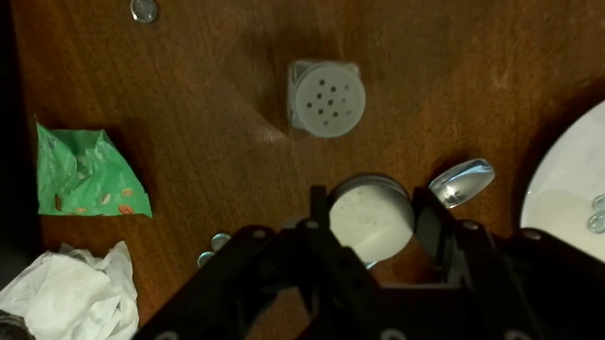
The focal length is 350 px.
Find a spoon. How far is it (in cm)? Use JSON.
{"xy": [456, 185], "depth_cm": 30.8}
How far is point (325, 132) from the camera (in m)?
0.195
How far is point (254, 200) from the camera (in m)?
0.316
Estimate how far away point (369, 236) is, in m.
0.167
